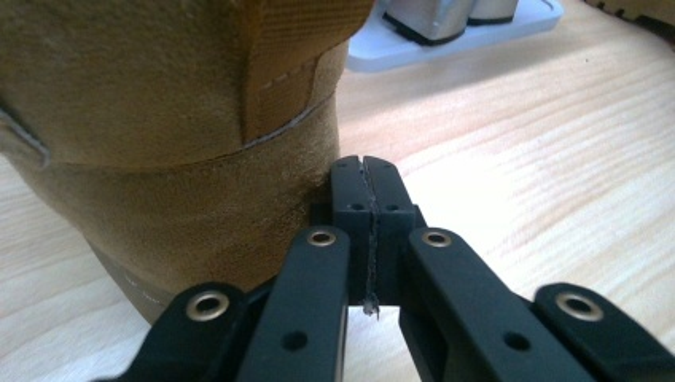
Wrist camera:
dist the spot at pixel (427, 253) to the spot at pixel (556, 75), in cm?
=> 28.0
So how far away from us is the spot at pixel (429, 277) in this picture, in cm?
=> 6.6
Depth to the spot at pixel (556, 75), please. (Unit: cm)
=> 27.7
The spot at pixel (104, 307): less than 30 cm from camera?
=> Yes.
